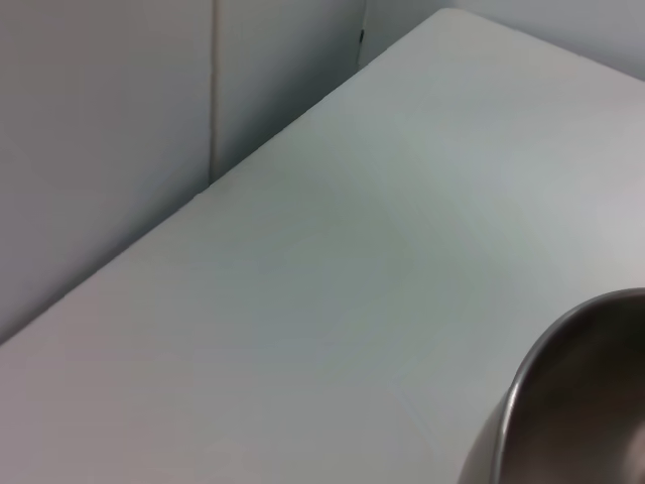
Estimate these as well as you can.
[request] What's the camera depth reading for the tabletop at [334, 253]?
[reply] Approximately 16.9 in
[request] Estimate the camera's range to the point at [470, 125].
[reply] Approximately 21.7 in
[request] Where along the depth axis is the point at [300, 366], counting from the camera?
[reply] Approximately 14.3 in
